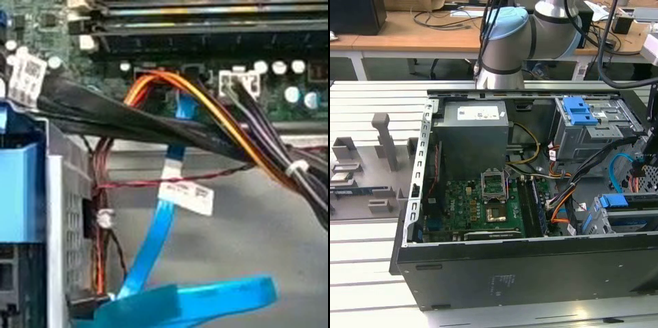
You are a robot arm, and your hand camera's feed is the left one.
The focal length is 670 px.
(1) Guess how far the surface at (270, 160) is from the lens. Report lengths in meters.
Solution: 0.269 m
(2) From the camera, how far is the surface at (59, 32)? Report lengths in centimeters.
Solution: 33.7 cm
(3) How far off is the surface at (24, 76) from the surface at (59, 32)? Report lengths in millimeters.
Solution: 81 mm
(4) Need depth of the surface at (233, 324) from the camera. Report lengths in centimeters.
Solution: 33.4 cm
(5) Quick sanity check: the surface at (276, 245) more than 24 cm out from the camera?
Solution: yes
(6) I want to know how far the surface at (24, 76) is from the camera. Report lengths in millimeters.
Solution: 262 mm
